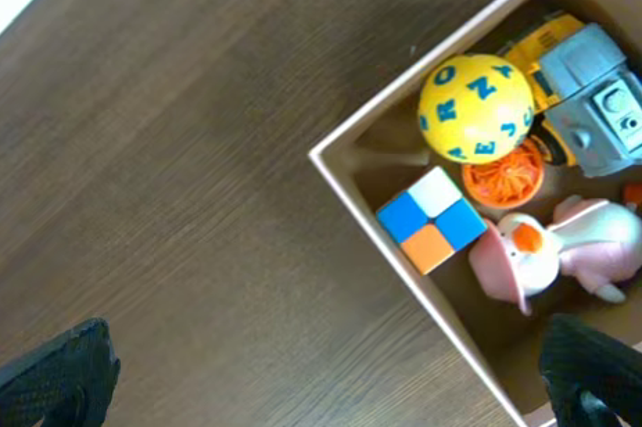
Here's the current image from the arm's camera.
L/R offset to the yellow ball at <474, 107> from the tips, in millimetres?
78 mm to the right
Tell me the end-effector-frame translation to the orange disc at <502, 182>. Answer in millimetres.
112 mm to the right, then 58 mm down, then 196 mm forward
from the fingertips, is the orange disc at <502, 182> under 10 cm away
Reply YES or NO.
NO
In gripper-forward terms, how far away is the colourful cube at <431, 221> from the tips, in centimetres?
roughly 17.1 cm
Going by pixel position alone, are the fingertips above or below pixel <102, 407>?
above
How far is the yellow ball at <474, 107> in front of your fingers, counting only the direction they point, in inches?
roughly 6.5 in
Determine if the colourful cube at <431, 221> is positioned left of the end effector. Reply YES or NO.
NO
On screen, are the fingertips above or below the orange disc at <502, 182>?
below
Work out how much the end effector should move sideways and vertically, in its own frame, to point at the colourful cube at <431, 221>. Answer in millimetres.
62 mm to the right, then 73 mm down
